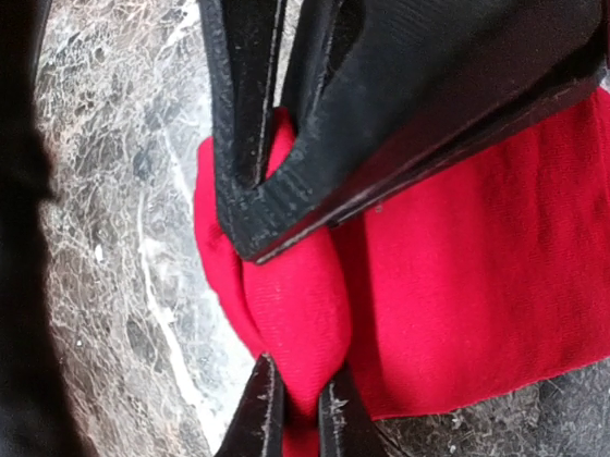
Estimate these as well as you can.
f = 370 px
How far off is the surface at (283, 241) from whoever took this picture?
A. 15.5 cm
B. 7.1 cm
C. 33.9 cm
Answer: B
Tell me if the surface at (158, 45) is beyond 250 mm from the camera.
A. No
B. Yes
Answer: A
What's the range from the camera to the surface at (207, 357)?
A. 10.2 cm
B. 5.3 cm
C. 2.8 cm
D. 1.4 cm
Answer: A
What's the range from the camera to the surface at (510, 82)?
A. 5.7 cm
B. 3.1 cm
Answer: B
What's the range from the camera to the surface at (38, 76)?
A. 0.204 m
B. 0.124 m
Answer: B
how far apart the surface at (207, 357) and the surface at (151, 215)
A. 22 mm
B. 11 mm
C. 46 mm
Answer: C
